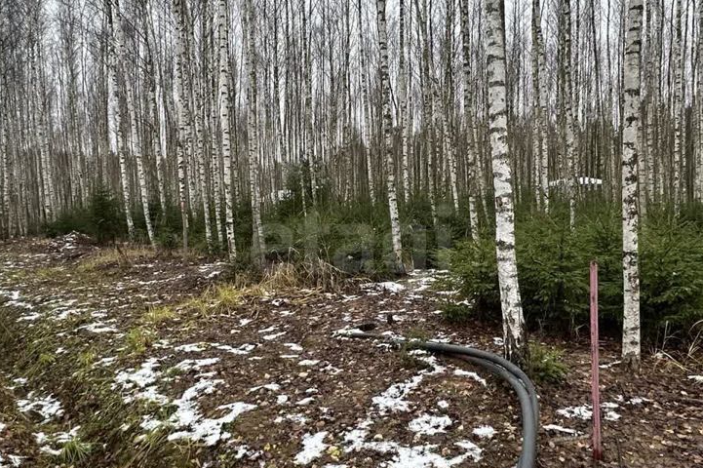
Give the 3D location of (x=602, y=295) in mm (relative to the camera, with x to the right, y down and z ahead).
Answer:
(2458, 612, 4538)

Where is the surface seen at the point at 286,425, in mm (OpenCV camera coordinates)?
(-473, 1390, 3325)

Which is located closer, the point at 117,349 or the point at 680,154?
the point at 117,349

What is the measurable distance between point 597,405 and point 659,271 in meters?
2.29

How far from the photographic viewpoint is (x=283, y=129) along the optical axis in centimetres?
1876

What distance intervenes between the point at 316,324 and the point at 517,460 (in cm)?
315

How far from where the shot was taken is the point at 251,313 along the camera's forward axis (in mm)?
6079

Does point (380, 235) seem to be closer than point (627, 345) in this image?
No

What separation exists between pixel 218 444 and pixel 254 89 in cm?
835

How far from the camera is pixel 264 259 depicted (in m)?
8.10

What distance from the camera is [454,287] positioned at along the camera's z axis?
555 centimetres

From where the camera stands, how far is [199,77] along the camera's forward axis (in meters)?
15.0

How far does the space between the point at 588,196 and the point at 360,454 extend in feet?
43.3

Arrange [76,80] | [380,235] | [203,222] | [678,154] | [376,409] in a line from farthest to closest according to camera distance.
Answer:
[76,80], [203,222], [678,154], [380,235], [376,409]

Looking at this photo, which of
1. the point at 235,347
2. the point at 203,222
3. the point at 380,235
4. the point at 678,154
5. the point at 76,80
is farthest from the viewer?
the point at 76,80

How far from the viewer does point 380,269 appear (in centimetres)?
764

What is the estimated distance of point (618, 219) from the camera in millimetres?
5483

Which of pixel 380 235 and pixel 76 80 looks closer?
pixel 380 235

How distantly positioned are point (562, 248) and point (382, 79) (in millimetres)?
4029

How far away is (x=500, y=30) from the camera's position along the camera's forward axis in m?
3.45

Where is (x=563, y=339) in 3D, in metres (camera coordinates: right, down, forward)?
(2.17, 1.09, 4.72)

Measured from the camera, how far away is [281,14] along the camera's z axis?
53.5 feet

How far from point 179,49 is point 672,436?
11.3m
